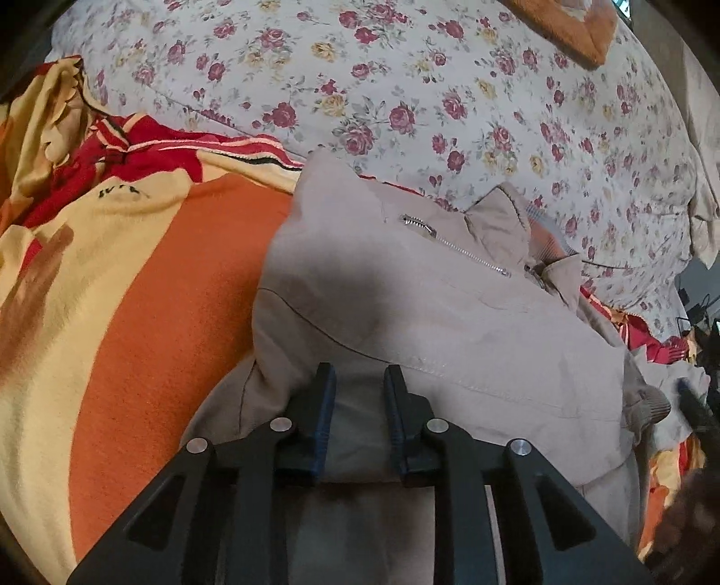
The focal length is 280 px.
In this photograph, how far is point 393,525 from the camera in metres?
0.081

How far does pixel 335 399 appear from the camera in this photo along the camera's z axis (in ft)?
0.350

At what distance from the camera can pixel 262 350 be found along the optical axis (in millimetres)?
105

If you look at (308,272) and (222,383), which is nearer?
(222,383)

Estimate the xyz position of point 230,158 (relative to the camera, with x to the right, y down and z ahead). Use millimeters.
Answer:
(-110, -122, 194)

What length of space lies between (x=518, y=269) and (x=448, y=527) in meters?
0.239

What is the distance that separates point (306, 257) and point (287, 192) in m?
0.098

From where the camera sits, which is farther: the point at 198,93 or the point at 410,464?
the point at 198,93

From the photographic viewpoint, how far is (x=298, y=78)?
0.191 metres

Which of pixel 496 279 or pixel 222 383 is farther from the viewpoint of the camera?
pixel 496 279

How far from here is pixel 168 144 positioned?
0.187 metres

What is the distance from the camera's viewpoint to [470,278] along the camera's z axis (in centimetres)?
19.1

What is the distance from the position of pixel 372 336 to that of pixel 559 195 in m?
0.314

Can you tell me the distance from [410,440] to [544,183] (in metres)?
0.325

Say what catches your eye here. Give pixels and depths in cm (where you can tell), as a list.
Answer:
- floral cover (405, 90): 20.5 cm
- beige jacket (428, 315)

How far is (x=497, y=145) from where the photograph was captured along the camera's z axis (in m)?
0.233

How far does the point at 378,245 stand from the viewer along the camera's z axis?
0.481ft

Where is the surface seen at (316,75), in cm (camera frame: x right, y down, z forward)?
(-4.1, -21.0, 19.2)
